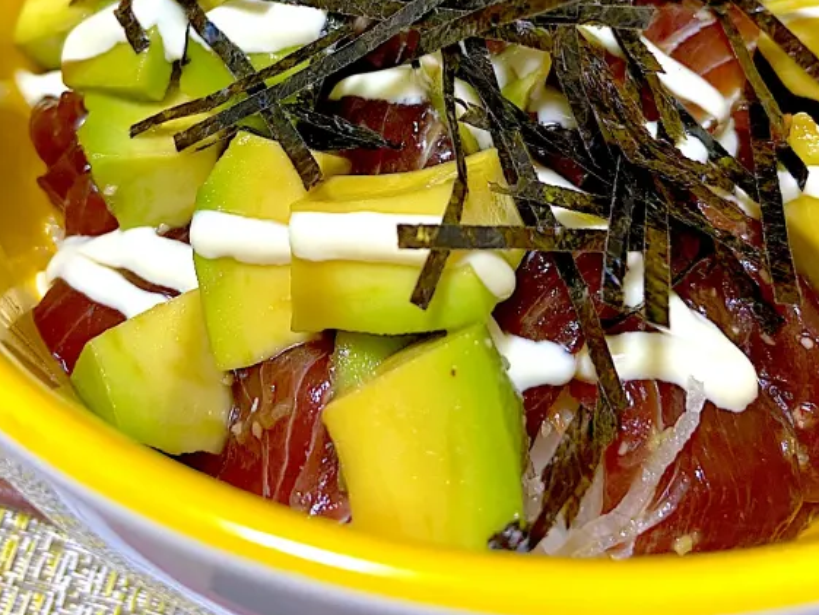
distance from the red tuna slice at <805, 386> to the mayonnaise drizzle at <643, 352> is roughly 0.020 metres
Between the food in bowl at <505, 193> and the green avocado cube at <238, 281>, the distance is 0.031 metres.
Relative to the camera, the red tuna slice at <805, 386> sits at a depth of 0.189 metres.
